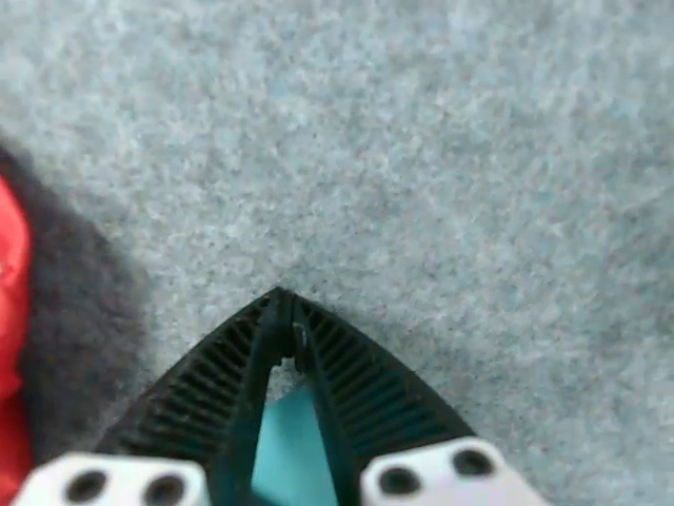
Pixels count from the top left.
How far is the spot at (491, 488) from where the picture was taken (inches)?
2.9
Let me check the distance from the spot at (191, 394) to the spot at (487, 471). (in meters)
0.054
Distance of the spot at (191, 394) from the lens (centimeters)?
9.2
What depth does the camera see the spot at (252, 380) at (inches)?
3.9
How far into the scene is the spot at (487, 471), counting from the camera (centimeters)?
7.8
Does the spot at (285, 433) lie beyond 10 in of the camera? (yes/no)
no
